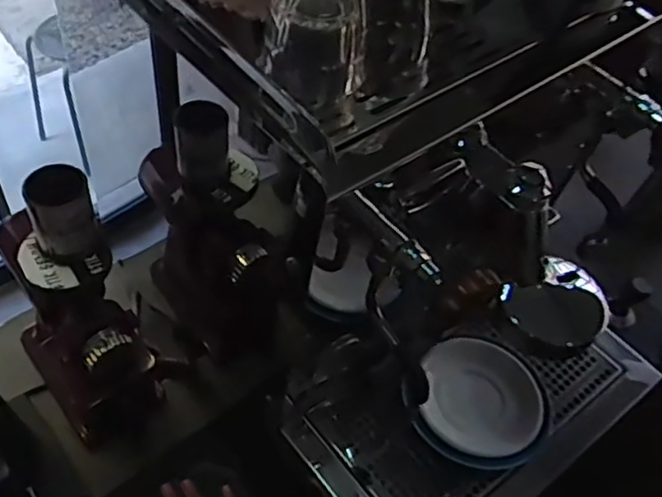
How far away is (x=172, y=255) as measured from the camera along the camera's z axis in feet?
2.79

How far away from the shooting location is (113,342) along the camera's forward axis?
2.217ft

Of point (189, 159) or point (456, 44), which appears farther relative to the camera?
point (189, 159)

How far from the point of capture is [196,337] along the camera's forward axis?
871 millimetres

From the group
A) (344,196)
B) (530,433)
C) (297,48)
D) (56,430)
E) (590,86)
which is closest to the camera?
(297,48)

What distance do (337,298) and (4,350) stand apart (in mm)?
480

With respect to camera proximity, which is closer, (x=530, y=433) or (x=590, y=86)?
(x=590, y=86)

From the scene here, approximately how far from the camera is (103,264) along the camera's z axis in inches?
24.60

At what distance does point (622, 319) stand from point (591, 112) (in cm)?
51.3

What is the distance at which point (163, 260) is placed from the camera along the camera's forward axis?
884 millimetres

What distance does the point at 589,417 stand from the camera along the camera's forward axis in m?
0.79

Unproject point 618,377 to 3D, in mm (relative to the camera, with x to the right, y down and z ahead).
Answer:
(331, 150, 796)

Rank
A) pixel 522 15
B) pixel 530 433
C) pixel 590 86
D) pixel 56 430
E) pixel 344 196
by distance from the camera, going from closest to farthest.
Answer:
1. pixel 344 196
2. pixel 522 15
3. pixel 590 86
4. pixel 530 433
5. pixel 56 430

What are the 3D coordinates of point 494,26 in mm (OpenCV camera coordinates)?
(130, -180, 552)

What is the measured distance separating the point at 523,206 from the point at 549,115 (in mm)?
173

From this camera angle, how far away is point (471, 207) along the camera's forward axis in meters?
0.57

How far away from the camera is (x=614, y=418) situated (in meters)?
0.79

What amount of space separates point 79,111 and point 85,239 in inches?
20.15

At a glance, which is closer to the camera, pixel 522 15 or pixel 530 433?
pixel 522 15

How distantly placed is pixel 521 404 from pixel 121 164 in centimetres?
73.0

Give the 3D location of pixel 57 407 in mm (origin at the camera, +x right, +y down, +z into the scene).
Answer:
(-359, 209, 813)

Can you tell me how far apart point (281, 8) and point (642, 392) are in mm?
637

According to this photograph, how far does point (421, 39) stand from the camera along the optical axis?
0.47 meters
